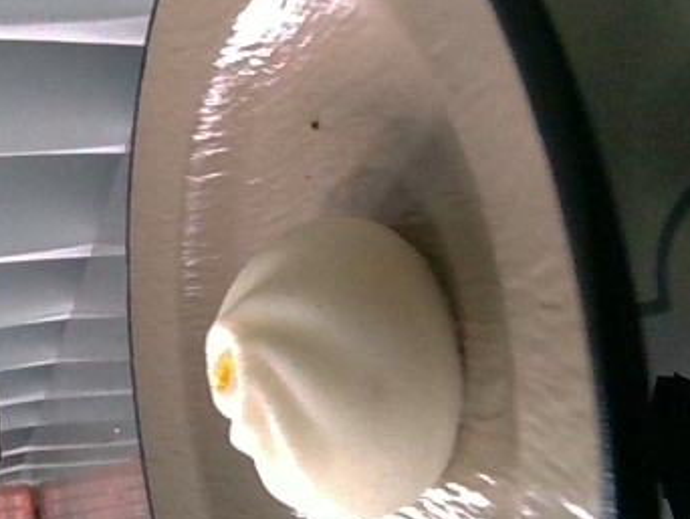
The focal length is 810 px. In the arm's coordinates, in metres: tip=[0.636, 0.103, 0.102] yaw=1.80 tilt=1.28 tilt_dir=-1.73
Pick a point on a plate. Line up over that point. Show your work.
Plate: pixel (356, 55)
Spot straight below the gripper: (688, 356)
Gap right in the image ≈ -0.057 m
Gap up in the image ≈ 0.045 m
Image right, in the arm's axes = (cos(yaw), sin(yaw)) = (cos(1.80), sin(1.80)) = (-0.227, 0.974)
Image up, in the arm's axes = (-sin(yaw), cos(yaw)) = (-0.974, -0.227)
Move = gap right × image right + gap up × image up = -0.057 × (-0.227, 0.974) + 0.045 × (-0.974, -0.227) = (-0.031, -0.066) m
Target = tip + move = (0.636, 0.103) + (-0.031, -0.066) = (0.605, 0.037) m
Distance to move = √((-0.031)² + (-0.066)²) = 0.073 m
Lined up to begin with (within 0.02 m)? 0.073 ≥ 0.02, so no
